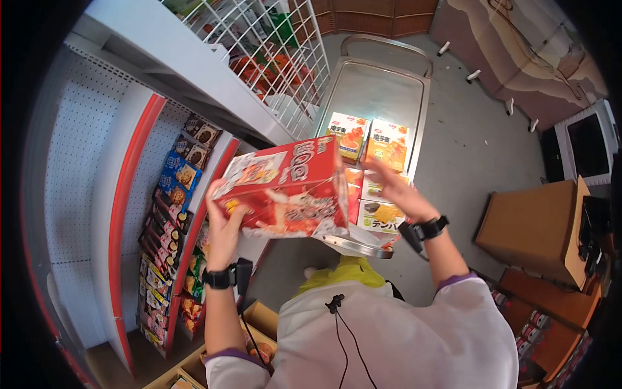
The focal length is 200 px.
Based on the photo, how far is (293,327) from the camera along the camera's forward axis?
14.07 inches

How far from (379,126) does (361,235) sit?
0.333 metres

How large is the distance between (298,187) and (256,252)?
4.310 feet

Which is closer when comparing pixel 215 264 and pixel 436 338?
pixel 436 338

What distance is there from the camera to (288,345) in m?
0.298

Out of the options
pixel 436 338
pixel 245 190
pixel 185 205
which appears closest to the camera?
pixel 436 338

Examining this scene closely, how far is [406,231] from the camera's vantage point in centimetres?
37.3

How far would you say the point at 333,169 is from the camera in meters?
0.255

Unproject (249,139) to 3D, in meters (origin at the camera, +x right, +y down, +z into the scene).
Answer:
(-0.577, -0.467, 1.411)

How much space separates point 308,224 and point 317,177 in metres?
0.098

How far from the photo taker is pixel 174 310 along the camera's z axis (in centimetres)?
64.4

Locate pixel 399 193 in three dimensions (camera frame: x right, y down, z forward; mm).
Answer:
(137, -11, 346)

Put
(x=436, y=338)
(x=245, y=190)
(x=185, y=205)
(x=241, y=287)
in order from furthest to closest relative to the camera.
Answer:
(x=185, y=205) → (x=241, y=287) → (x=245, y=190) → (x=436, y=338)

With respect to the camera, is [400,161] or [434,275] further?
[400,161]

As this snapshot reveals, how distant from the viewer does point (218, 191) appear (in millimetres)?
297

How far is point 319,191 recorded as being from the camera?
256 mm

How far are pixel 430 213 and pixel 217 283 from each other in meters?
0.406

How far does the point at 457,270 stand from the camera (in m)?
0.316

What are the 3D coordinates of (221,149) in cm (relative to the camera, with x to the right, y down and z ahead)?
(-33.0, -16.0, 56.0)

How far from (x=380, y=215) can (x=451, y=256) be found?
0.951ft

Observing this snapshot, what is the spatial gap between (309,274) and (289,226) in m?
1.213

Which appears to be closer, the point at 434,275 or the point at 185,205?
the point at 434,275

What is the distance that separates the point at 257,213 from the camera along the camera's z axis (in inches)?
12.32
